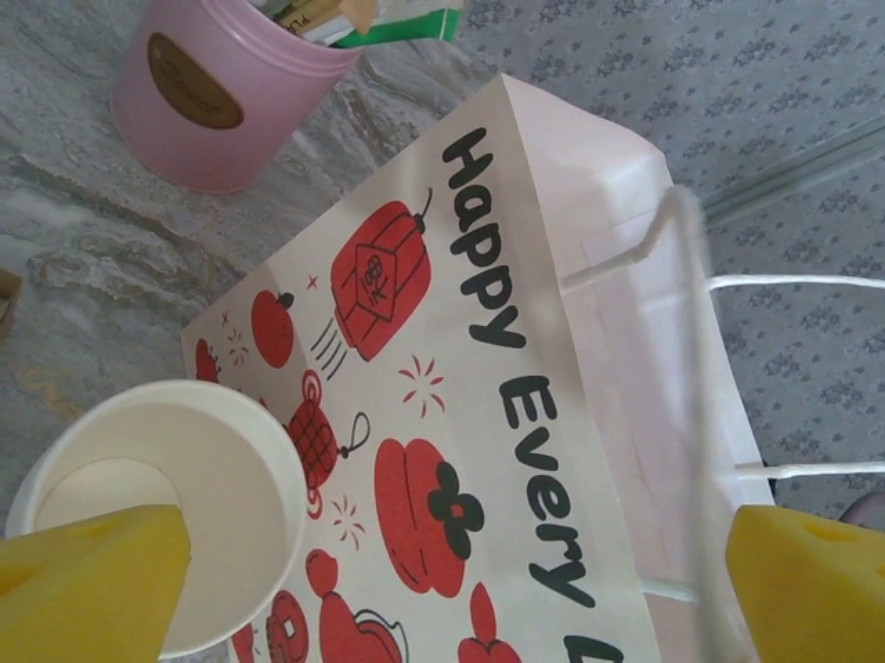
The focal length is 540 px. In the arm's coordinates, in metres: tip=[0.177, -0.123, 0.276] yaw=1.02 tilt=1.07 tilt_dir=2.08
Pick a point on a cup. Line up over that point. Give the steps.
Cup: pixel (228, 504)
Going straight down, the gripper lands at: (107, 560)
Offset right in the image: about 0.018 m
Offset up in the image: about 0.020 m
Image right, in the arm's axes = (cos(yaw), sin(yaw)) = (cos(1.02), sin(1.02)) = (0.523, 0.852)
Image up, in the arm's axes = (-sin(yaw), cos(yaw)) = (-0.852, 0.523)
Move = offset right * image right + offset up * image up = 0.018 * (0.523, 0.852) + 0.020 * (-0.852, 0.523) = (-0.008, 0.026) m
Goal = tip + move = (0.177, -0.123) + (-0.008, 0.026) = (0.169, -0.097) m
Distance to move = sqrt((-0.008)^2 + 0.026^2) = 0.027 m
Already lined up (within 0.02 m)? 0.027 >= 0.02, so no
